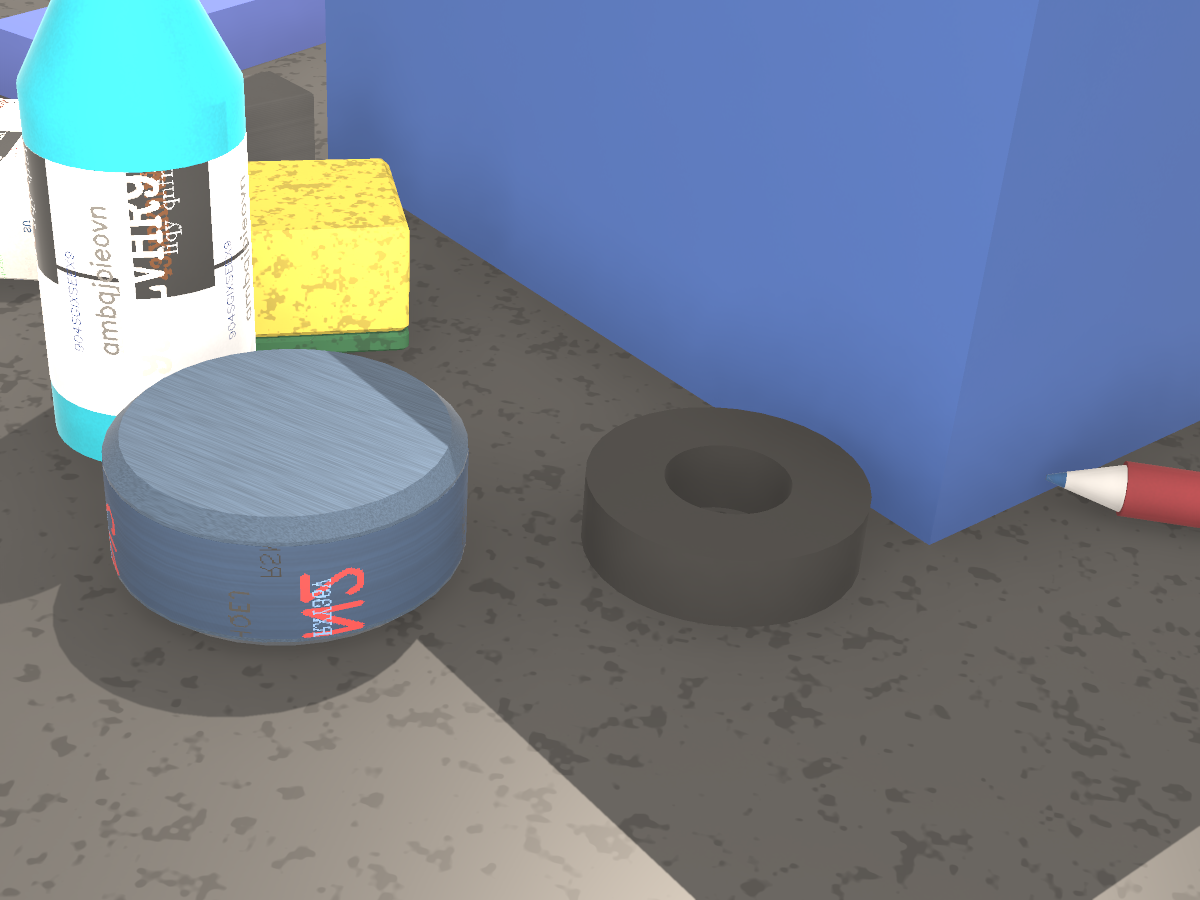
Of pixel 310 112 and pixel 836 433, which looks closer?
pixel 836 433

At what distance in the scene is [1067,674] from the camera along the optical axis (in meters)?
0.394

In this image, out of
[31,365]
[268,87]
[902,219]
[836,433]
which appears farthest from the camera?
[268,87]

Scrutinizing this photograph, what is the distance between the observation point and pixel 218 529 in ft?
1.199

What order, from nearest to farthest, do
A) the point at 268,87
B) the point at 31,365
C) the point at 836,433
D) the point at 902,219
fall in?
the point at 902,219 < the point at 836,433 < the point at 31,365 < the point at 268,87

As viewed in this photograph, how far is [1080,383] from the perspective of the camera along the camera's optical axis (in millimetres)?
448

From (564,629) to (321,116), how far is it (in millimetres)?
339

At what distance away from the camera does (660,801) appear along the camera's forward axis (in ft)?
1.144

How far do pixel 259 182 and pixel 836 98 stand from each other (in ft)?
0.605

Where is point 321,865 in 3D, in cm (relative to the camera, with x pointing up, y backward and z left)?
(-8.0, -32.7, 5.4)

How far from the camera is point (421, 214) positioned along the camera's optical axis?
1.934 feet

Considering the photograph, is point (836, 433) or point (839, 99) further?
point (836, 433)

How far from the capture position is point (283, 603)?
37.3 cm

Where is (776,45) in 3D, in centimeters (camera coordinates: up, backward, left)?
(10.2, -43.0, -4.5)

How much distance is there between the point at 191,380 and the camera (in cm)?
41.4

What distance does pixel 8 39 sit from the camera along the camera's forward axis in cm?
64.9

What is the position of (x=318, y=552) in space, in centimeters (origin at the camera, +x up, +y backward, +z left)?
(-2.2, -36.8, 6.1)

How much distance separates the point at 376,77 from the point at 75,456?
0.202 m

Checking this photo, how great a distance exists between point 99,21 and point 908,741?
0.246m

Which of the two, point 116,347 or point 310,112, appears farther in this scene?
point 310,112

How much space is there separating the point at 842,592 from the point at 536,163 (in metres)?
0.185

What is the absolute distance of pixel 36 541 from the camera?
41.2 centimetres

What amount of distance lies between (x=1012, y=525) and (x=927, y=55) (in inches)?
5.06
